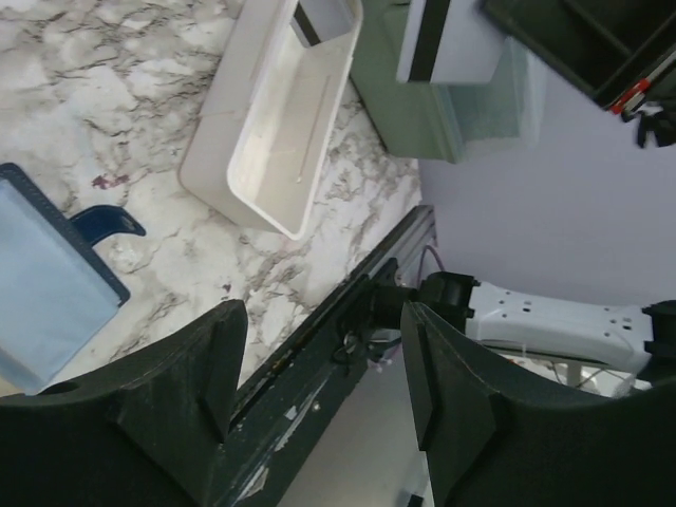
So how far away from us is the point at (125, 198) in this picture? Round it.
The camera is 27 centimeters from the point at (125, 198).
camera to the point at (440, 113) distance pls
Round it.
Looks like 51 centimeters.
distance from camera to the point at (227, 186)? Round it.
Maybe 27 centimeters.
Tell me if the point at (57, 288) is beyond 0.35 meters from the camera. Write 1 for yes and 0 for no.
0
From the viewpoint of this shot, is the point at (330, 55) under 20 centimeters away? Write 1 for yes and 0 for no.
0
